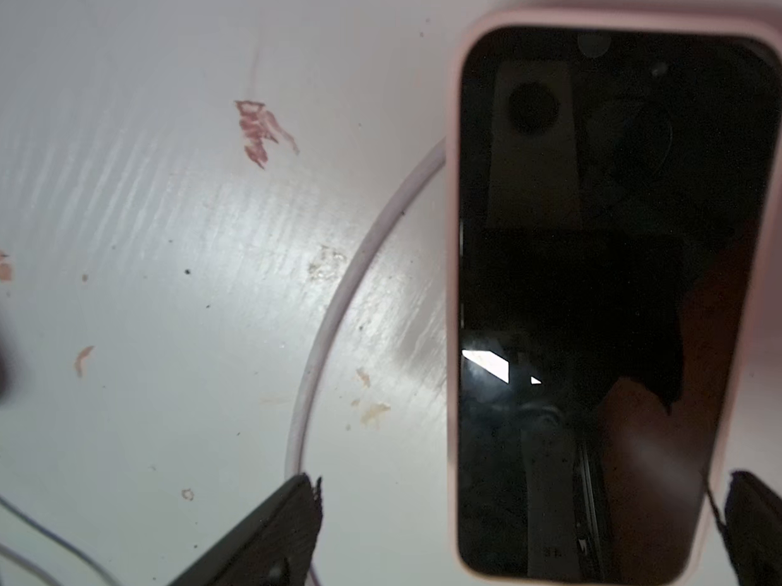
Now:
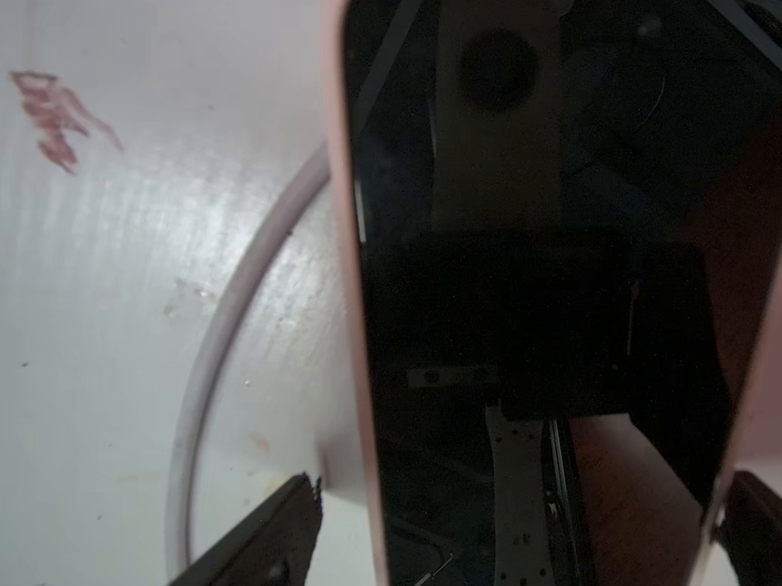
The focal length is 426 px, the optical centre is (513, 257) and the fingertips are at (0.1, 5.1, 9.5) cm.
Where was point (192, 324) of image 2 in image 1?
[328, 278]
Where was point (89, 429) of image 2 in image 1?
[244, 359]
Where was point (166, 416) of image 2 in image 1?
[300, 350]
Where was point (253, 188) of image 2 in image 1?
[381, 181]
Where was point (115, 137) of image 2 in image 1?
[294, 144]
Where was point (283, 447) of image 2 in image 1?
[379, 381]
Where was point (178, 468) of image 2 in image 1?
[304, 391]
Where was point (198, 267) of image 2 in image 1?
[337, 236]
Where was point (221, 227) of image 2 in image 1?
[357, 208]
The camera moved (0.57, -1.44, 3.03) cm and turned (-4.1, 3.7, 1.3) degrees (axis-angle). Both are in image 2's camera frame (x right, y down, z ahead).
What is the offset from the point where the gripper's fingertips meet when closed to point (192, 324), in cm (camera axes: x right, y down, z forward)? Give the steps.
Same point in image 1: (328, 278)
Lens distortion: small
With the camera's turn undone = (328, 278) rotated by (4.1, -3.7, -1.3) degrees = (295, 252)
Shift in x = 295 - 192 = 103 px
Pixels from centre = 295 - 513 = -218 px
Depth = (focal length * move right - pixels from centre * move ahead) / shift = (426 * 0.57 - (-218) * 3.03) / 103 = (242.82 - (-660.54)) / 103 = 903.36 / 103 = 8.8 cm
Right of the camera = (x - centre x) * depth / focal length = (192 - 513) * 8.8 / 426 = -6.6 cm
Down from the camera = (y - centre y) * depth / focal length = (324 - 257) * 8.8 / 426 = 1.4 cm
From the fingertips = (right, down, depth) - fingertips = (-6.6, 1.4, 8.8) - (0.1, 5.1, 9.5) = (-6.7, -3.7, -0.7) cm
Is that point where the fingertips would close? no
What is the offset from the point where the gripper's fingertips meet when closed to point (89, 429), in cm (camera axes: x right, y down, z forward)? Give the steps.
Same point in image 1: (244, 359)
Lens distortion: small
With the camera's turn undone = (244, 359) rotated by (4.1, -3.7, -1.3) degrees = (211, 338)
Shift in x = 211 - 89 = 122 px
Pixels from centre = 211 - 513 = -302 px
Depth = (focal length * move right - pixels from centre * move ahead) / shift = (426 * 0.57 - (-302) * 3.03) / 122 = (242.82 - (-915.06)) / 122 = 1157.88 / 122 = 9.5 cm
Right of the camera: about -9.5 cm
Down from the camera: about 3.6 cm
From the fingertips = (right, down, depth) - fingertips = (-9.5, 3.6, 9.5) - (0.1, 5.1, 9.5) = (-9.6, -1.5, 0.0) cm
Is that point where the fingertips would close? no
